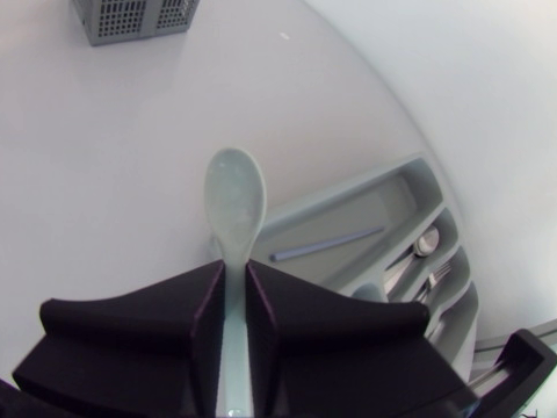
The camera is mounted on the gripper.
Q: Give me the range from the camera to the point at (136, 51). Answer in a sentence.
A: Its depth is about 239 mm.
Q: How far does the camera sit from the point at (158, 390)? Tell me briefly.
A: 32 mm.
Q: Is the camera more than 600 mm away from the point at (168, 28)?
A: no
